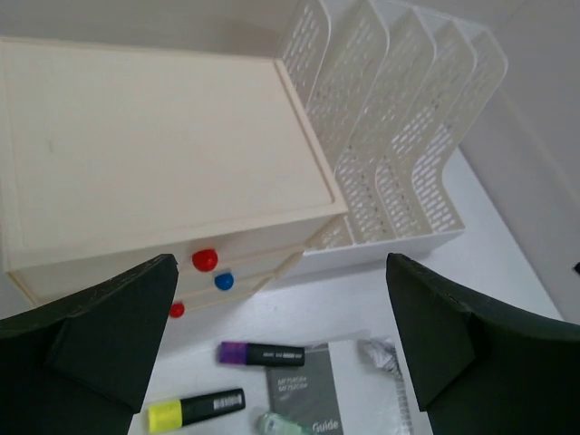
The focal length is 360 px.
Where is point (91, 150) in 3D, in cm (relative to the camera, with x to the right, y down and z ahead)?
(-12.9, -4.6, 22.5)

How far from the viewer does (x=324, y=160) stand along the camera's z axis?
0.305 m

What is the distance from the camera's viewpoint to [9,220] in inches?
7.45

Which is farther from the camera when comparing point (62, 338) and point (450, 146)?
point (450, 146)

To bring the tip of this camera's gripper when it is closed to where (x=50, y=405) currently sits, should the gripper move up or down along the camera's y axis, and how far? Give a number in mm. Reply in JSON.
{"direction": "down", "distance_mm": 22}

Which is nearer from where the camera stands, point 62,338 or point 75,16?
point 62,338

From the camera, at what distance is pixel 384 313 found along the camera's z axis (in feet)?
1.825

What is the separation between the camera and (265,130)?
0.294 meters

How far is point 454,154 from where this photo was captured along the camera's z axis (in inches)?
33.26

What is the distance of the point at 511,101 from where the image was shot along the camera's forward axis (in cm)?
75.6

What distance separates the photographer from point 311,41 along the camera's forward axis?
385mm

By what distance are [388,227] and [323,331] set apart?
0.235 metres

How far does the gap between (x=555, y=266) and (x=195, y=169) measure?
0.797m

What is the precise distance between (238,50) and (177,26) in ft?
0.337

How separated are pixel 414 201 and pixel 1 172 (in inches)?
24.57

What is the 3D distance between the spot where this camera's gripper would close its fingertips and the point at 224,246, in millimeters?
124

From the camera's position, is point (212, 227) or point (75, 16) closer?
point (212, 227)

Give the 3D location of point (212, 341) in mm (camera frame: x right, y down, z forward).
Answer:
(-98, 145, 434)

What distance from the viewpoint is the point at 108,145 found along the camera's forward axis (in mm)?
232

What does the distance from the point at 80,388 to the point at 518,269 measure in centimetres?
85.2

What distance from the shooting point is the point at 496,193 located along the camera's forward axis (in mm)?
815

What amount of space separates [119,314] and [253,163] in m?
0.189

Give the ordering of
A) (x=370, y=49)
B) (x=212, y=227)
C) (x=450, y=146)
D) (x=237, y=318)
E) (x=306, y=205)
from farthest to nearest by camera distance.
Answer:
1. (x=450, y=146)
2. (x=237, y=318)
3. (x=370, y=49)
4. (x=306, y=205)
5. (x=212, y=227)

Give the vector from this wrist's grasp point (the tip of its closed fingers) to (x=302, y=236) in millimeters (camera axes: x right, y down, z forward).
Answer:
(14, -4, 165)

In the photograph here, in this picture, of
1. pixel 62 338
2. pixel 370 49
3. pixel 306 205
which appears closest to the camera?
pixel 62 338

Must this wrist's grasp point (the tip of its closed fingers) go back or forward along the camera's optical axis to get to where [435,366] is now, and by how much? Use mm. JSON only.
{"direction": "back", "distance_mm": 53}

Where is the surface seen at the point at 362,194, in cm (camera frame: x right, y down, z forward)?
(12.7, -5.2, 65.0)
